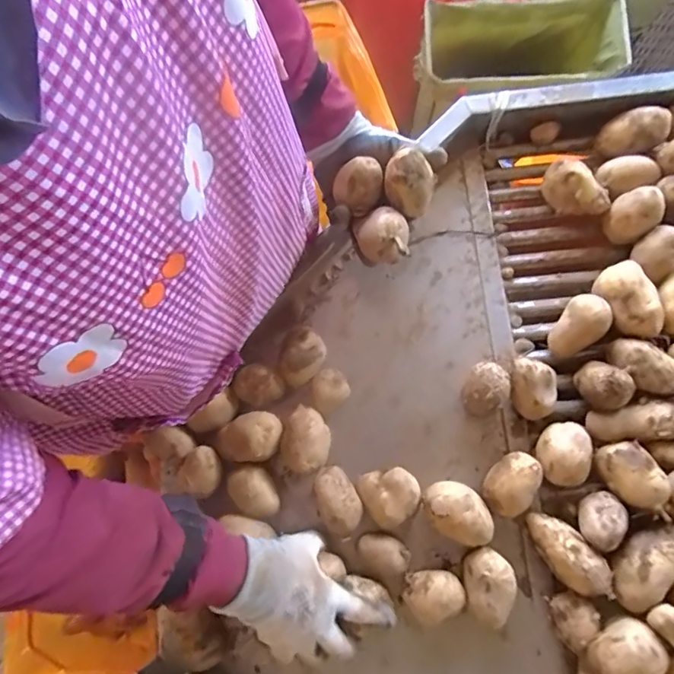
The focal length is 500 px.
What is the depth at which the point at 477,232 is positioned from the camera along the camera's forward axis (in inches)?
25.37

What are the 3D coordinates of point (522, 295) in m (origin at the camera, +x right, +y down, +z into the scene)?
(0.231, -0.051, 0.623)

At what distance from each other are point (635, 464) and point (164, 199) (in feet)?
1.697

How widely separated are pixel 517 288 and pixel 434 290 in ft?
0.332

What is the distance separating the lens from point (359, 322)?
2.100 feet

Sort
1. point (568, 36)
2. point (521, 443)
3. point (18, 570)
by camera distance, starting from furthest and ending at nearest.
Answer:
1. point (568, 36)
2. point (521, 443)
3. point (18, 570)

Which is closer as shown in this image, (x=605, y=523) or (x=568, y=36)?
(x=605, y=523)

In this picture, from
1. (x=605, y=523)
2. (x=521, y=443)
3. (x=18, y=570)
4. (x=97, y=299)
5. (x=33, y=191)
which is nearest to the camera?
(x=33, y=191)

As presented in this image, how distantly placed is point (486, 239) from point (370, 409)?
26.2cm

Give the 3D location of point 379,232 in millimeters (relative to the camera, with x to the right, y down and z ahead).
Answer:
(44, -108, 519)

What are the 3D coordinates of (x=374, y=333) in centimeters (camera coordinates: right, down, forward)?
(4.8, -0.4, 63.6)

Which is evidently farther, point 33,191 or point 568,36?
point 568,36

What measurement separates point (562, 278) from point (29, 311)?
0.581 m

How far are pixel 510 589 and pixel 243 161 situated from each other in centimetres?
47.4

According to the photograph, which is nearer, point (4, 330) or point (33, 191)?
point (33, 191)

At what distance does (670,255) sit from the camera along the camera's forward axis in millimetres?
575

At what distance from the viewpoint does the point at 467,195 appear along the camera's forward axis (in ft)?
2.163

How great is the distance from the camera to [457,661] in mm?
536

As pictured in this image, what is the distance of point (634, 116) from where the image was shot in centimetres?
61.5

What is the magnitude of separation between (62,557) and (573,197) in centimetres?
62.7

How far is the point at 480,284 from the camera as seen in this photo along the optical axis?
631 millimetres

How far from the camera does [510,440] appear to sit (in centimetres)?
58.3

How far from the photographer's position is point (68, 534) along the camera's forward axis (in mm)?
364
